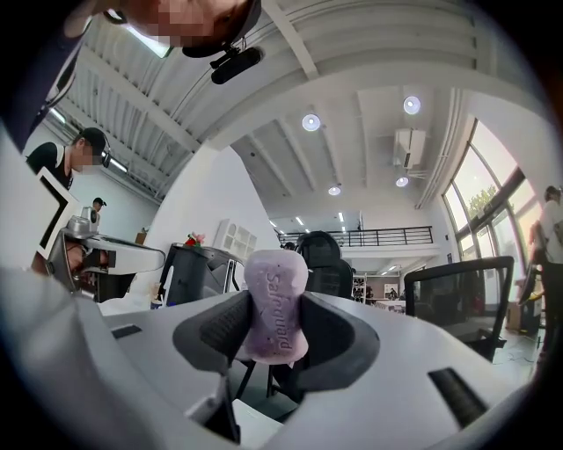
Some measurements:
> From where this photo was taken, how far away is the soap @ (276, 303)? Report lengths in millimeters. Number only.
84
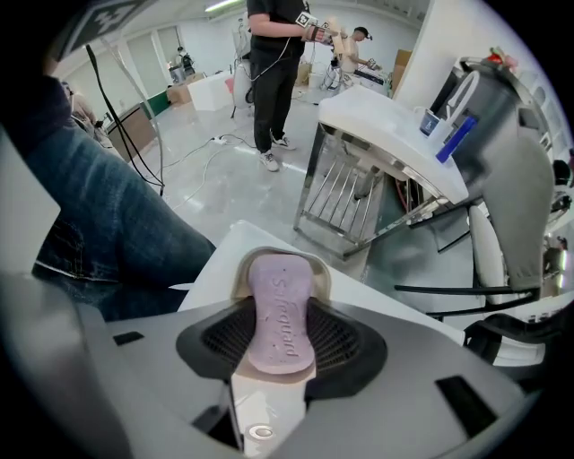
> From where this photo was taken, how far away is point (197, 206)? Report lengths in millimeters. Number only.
979
